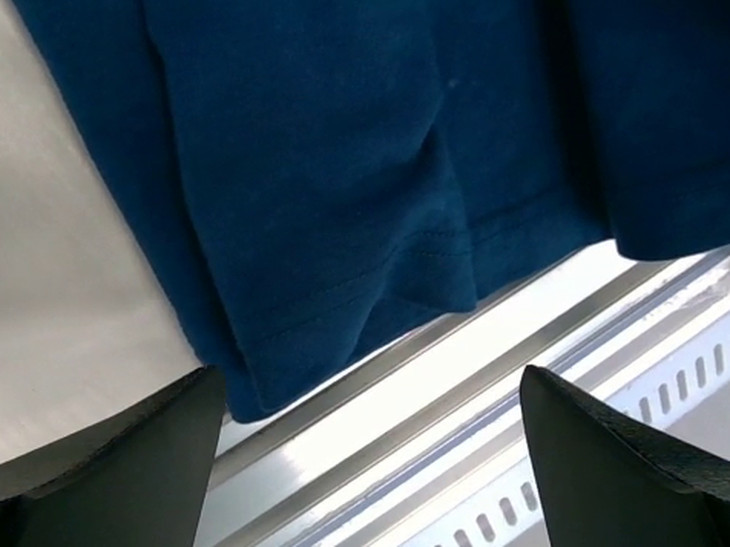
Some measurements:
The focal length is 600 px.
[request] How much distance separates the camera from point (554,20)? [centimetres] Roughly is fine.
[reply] 18 centimetres
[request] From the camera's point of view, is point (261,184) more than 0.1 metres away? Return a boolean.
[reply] true
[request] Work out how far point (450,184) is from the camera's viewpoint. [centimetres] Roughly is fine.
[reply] 17 centimetres
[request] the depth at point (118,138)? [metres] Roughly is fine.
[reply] 0.15 metres
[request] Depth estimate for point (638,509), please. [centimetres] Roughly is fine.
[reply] 8 centimetres
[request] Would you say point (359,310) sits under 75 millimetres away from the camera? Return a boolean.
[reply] false
